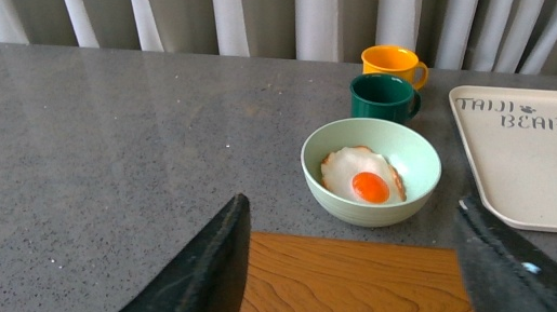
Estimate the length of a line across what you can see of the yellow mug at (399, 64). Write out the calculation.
Actual size ≈ 9.9 cm
Endpoints: (363, 53), (428, 74)
Apparent size = √((428 - 363)² + (74 - 53)²) = 68 px
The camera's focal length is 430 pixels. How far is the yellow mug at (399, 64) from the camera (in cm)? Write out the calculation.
Depth = focal length × actual size / apparent size = 430 × 9.9 / 68 = 62.6 cm
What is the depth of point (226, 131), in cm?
53.9
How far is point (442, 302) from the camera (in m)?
0.329
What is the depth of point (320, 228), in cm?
40.5
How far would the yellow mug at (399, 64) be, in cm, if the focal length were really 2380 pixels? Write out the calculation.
Depth = focal length × actual size / apparent size = 2380 × 9.9 / 68 = 346.5 cm
